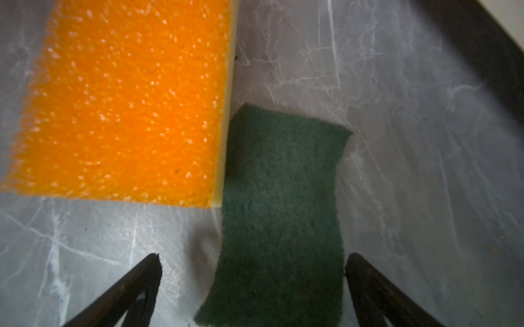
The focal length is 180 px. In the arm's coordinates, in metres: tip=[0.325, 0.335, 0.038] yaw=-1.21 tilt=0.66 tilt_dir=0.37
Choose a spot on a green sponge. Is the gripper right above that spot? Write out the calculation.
Green sponge: pixel (280, 212)
Where the gripper would land: (253, 263)
Offset right in the image: about 0.015 m
Offset up in the image: about 0.023 m
Image right, in the arm's axes = (cos(yaw), sin(yaw)) = (cos(-1.21), sin(-1.21)) = (0.353, -0.936)
Image up, in the arm's axes = (-sin(yaw), cos(yaw)) = (0.936, 0.353)
Move = offset right * image right + offset up * image up = 0.015 * (0.353, -0.936) + 0.023 * (0.936, 0.353) = (0.027, -0.006) m
Goal = tip + move = (0.325, 0.335) + (0.027, -0.006) = (0.352, 0.329) m
Length of the move = sqrt(0.027^2 + (-0.006)^2) = 0.028 m
Lined up (within 0.02 m)? 0.028 >= 0.02, so no
